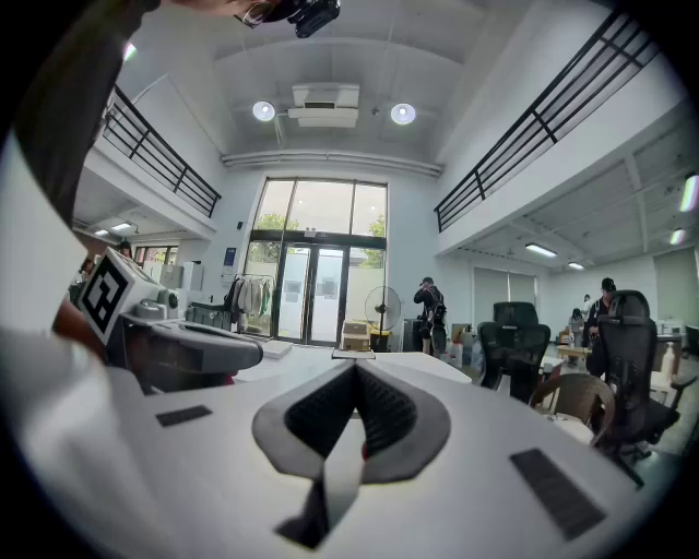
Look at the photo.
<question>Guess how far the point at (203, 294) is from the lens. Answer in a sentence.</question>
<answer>The z-distance from the camera to the point at (203, 294) is 339 centimeters.</answer>
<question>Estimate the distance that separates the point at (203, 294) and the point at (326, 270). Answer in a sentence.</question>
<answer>The distance from the point at (203, 294) to the point at (326, 270) is 332 centimeters.</answer>
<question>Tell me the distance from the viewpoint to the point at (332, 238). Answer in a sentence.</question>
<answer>Measured from the camera, the point at (332, 238) is 406 centimeters away.</answer>
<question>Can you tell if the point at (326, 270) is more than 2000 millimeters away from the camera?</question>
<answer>Yep.</answer>
